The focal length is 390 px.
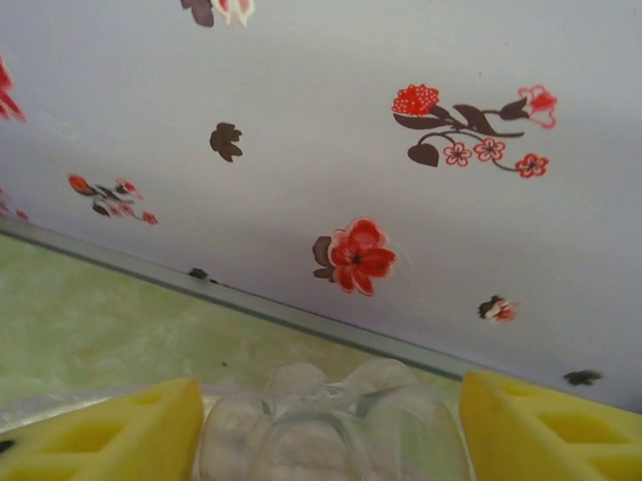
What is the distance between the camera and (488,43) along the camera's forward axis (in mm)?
239

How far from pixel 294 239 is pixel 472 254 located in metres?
0.181

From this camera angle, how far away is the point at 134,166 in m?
0.414

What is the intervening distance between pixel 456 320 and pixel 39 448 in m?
0.424

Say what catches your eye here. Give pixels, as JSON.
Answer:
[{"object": "clear bottle", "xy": [331, 436]}]

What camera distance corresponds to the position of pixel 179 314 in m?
0.479

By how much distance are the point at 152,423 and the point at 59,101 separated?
1.383 ft

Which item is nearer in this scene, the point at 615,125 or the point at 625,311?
the point at 615,125

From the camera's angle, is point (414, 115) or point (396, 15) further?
point (414, 115)

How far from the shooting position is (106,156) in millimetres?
418

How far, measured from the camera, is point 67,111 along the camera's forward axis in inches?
15.19

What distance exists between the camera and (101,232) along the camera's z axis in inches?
20.80

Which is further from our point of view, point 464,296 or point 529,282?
point 464,296

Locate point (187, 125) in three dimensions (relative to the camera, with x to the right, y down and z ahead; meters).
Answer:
(-0.125, -0.105, 0.354)

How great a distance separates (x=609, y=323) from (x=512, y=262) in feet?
0.396

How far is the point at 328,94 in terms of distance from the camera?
29.4 cm

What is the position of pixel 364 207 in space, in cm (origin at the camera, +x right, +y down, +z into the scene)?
(3.8, -3.1, 36.2)

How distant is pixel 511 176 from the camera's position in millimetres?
296
